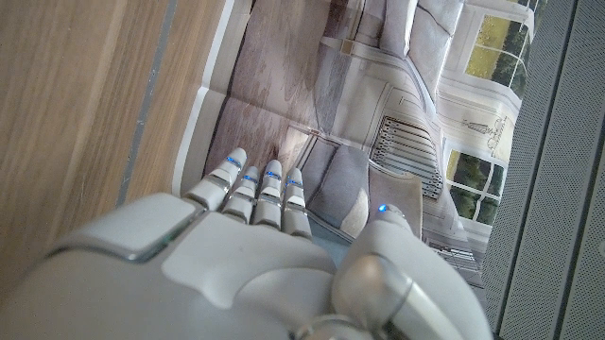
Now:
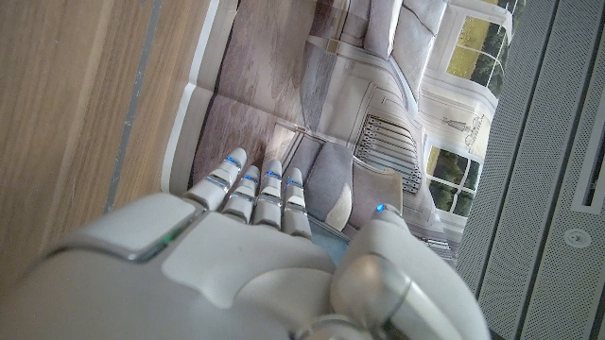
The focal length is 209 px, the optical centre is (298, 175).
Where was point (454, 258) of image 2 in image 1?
[479, 270]
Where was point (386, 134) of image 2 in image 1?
[403, 136]
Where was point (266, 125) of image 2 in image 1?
[278, 127]
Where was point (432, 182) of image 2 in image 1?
[453, 188]
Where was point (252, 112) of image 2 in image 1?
[265, 115]
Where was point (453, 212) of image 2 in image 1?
[476, 219]
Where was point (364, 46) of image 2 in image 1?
[380, 46]
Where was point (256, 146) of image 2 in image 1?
[269, 149]
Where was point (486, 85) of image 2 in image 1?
[508, 85]
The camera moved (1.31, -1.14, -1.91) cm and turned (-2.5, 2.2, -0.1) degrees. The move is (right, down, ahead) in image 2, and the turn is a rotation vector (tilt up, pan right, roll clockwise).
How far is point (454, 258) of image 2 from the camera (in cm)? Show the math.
Same point in image 1: (479, 270)
Lens distortion: small, but non-square pixels can throw off triangulation
Depth ≈ 64.4 cm
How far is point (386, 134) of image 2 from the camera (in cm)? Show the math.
Same point in image 1: (403, 136)
Lens distortion: small
Without the rotation = (403, 136) rotated by (2.5, -2.2, 0.1) degrees = (394, 127)
Shift in x = 394 - 386 = 8 px, too small to triangulate
Depth ≈ 50.7 cm
